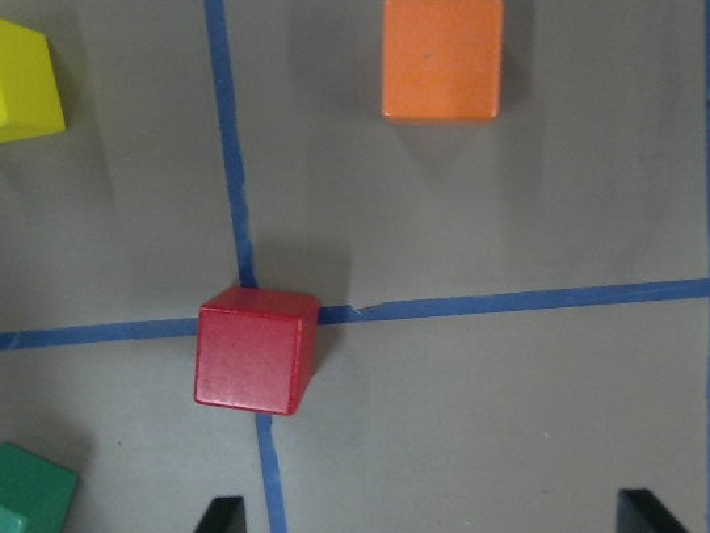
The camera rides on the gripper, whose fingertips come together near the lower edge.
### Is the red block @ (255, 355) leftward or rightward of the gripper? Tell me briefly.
Hmm, left.

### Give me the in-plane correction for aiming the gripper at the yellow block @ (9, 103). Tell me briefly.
It needs 18.4 cm to the left and 13.0 cm up.

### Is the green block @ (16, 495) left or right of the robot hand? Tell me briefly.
Left, as far as I can tell.

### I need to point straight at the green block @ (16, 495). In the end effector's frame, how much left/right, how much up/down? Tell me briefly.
Shift 20.9 cm to the left and 7.0 cm down.

